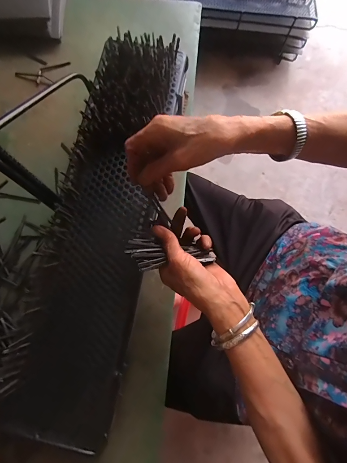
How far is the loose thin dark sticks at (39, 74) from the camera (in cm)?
54.1
